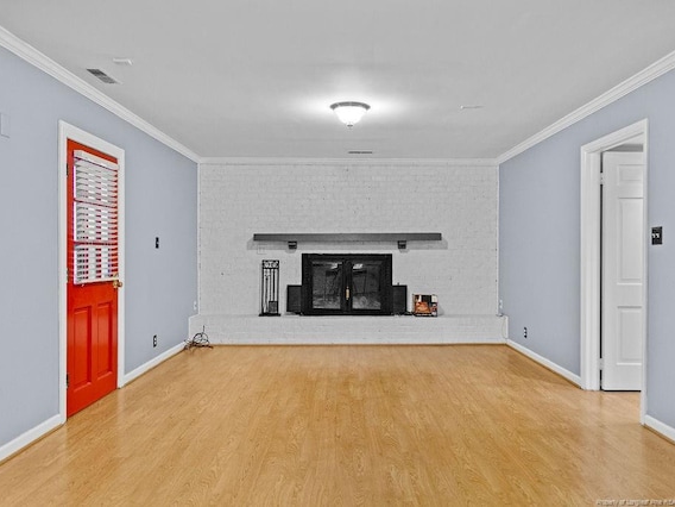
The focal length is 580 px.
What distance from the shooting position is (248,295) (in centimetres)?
826

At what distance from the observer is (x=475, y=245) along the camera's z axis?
8.31m

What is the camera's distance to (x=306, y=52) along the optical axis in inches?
149

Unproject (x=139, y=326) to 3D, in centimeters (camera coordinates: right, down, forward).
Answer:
(-199, 74, 584)

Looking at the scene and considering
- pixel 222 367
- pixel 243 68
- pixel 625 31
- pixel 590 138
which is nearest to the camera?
pixel 625 31

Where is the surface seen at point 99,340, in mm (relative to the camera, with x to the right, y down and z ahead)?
(-1985, 728, 4833)

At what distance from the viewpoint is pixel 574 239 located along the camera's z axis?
5496 mm

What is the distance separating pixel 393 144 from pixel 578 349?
10.6 ft

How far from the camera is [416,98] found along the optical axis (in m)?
4.91

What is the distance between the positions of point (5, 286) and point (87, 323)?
46.1 inches

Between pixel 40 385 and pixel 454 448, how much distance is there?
9.06 feet

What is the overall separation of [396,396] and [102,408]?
7.83 ft

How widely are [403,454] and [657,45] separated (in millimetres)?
2991

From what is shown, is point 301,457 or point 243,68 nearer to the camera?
point 301,457

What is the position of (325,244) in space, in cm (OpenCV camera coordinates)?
(-18, -13, 828)

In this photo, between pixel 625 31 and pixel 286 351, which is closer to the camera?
pixel 625 31

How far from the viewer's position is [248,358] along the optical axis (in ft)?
22.4

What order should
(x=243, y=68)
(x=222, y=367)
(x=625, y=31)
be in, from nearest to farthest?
1. (x=625, y=31)
2. (x=243, y=68)
3. (x=222, y=367)

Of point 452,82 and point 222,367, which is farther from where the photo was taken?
point 222,367

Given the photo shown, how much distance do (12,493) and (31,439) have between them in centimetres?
82

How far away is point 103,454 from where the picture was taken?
3556mm

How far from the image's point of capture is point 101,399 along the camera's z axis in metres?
4.85

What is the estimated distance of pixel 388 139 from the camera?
6.83 m
